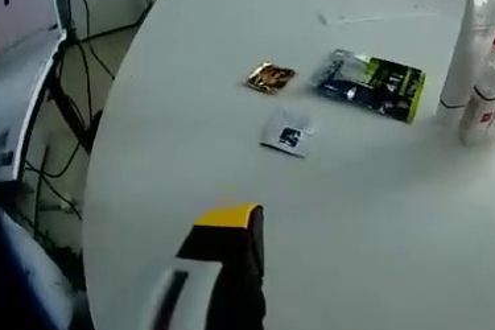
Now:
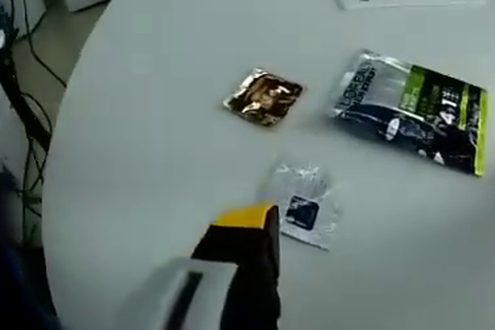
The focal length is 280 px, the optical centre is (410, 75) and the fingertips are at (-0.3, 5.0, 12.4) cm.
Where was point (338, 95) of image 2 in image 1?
[318, 75]
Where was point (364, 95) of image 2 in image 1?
[335, 75]
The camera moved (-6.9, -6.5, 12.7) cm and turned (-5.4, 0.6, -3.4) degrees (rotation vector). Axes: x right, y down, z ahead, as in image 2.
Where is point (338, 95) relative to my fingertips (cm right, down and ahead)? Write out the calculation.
Same point in image 1: (318, 75)
Lens distortion: small
Corrected for the turn = (318, 75) rotated by (5.4, -0.6, 3.4) degrees = (315, 43)
Shift in y = 43 - 95 = -52 px
Pixels from centre = 43 - 75 = -32 px
Depth = (focal length * move down - pixels from centre * move ahead) / shift = (280 * (-6.5) - (-32) * 12.7) / (-52) = (-1820 - (-406.4)) / (-52) = -1413.6 / (-52) = 27.2 cm
Right of the camera ~ -7.2 cm
Down from the camera ~ 1.9 cm
From the fingertips = (right, down, depth) - fingertips = (-7.2, 1.9, 27.2) - (-0.3, 5.0, 12.4) = (-6.9, -3.1, 14.8) cm
Between the fingers? no
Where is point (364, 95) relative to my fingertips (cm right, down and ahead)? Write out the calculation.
Same point in image 1: (335, 75)
Lens distortion: small
Corrected for the turn = (335, 75) rotated by (5.4, -0.6, 3.4) degrees = (332, 44)
Shift in y = 44 - 95 = -51 px
Pixels from centre = 44 - 75 = -31 px
Depth = (focal length * move down - pixels from centre * move ahead) / shift = (280 * (-6.5) - (-31) * 12.7) / (-51) = (-1820 - (-393.7)) / (-51) = -1426.3 / (-51) = 28.0 cm
Right of the camera = (x - centre x) * depth / focal length = (364 - 410) * 28.0 / 280 = -4.6 cm
Down from the camera = (y - centre y) * depth / focal length = (95 - 75) * 28.0 / 280 = 2.0 cm
From the fingertips = (right, down, depth) - fingertips = (-4.6, 2.0, 28.0) - (-0.3, 5.0, 12.4) = (-4.3, -3.0, 15.6) cm
Between the fingers? no
